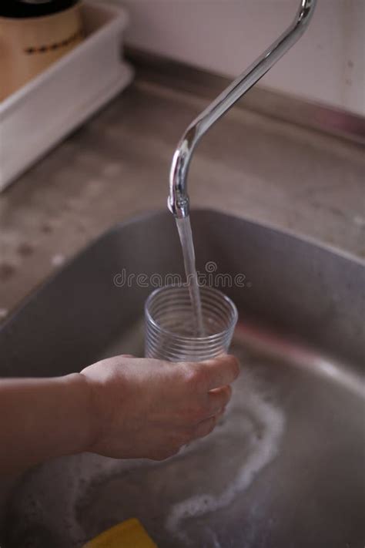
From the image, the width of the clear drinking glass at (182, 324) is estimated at 7.5 centimeters.
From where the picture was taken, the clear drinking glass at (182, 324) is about 93.6 centimeters away.
